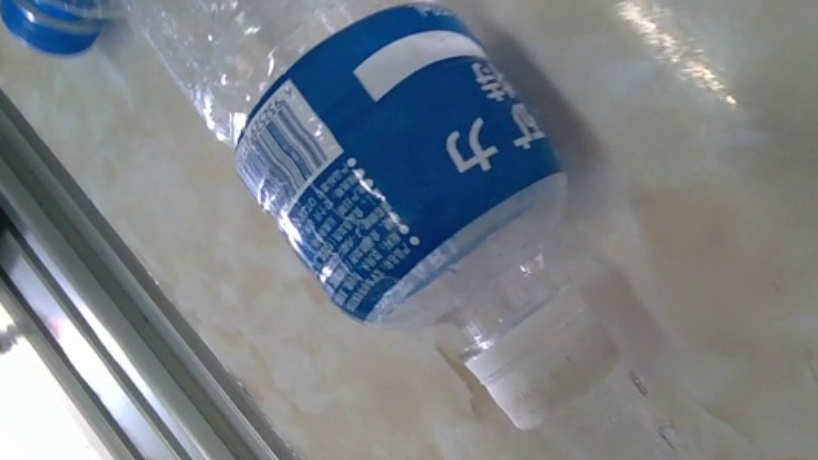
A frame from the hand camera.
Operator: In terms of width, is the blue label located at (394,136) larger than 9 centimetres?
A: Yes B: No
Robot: B
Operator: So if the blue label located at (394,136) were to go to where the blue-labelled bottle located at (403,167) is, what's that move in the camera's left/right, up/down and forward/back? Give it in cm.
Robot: 0.2 centimetres to the right, then 0.6 centimetres down, then 0.1 centimetres back
